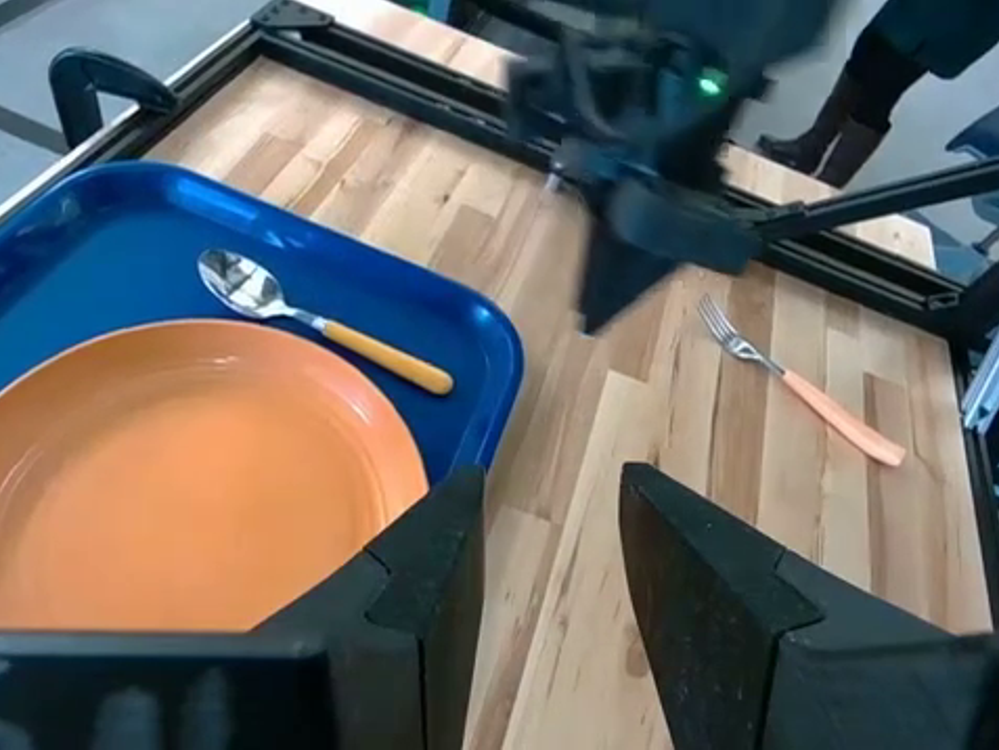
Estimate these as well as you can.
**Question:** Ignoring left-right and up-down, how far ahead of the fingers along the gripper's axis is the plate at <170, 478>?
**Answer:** about 25.1cm

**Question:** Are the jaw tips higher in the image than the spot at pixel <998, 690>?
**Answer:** yes

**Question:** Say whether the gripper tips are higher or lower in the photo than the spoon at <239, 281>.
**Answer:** lower

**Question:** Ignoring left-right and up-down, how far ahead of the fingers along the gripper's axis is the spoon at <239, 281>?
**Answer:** about 38.5cm

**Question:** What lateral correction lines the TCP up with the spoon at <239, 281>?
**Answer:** 19.9cm to the left

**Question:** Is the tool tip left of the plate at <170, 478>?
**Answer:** no

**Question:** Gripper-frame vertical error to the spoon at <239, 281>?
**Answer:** 4.5cm down

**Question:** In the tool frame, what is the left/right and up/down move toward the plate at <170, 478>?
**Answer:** 20.2cm to the left and 13.3cm down

